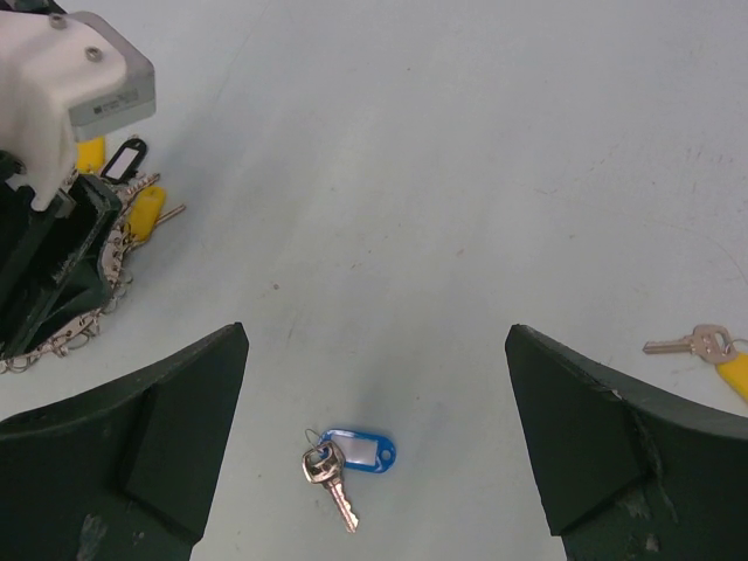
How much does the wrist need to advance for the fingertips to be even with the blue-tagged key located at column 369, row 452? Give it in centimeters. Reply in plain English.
The along-axis distance from the fingertips to the blue-tagged key located at column 369, row 452 works out to 1.5 cm.
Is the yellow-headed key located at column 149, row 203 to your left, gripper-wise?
Yes
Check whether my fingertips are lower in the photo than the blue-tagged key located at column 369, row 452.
No.
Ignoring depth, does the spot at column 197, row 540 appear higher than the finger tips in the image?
No.
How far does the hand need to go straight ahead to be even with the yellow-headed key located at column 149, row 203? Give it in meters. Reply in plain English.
The axial distance from the jaws to the yellow-headed key located at column 149, row 203 is 0.193 m.
